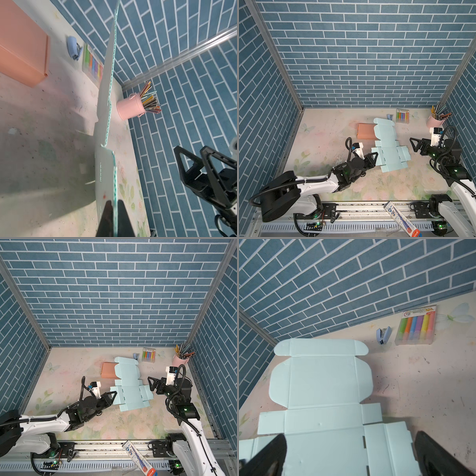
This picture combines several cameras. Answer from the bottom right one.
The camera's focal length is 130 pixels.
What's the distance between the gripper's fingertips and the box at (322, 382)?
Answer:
~0.180 m
